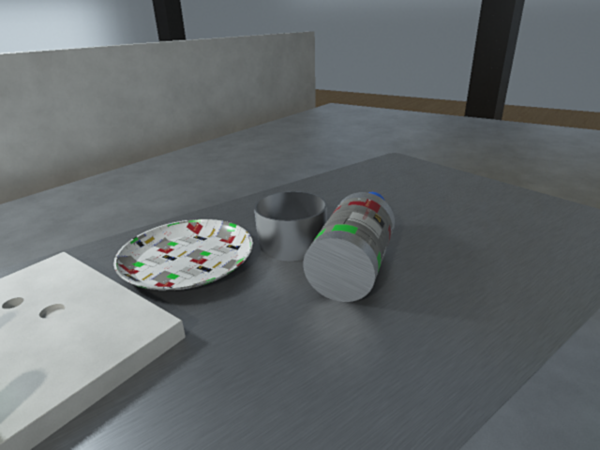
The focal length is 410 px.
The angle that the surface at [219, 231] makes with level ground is 35°.
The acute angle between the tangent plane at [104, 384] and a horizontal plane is 90°.
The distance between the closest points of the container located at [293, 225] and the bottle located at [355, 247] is 0.6 cm.
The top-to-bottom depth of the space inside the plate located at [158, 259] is 1.3 cm.
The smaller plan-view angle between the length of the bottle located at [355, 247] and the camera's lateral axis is 69°.
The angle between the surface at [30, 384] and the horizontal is 0°.
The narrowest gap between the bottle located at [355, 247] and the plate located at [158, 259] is 7.2 cm.
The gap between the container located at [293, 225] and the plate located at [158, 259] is 0.8 cm.
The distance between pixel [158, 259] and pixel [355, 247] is 23.0 cm.
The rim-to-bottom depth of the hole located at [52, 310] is 0.5 cm.
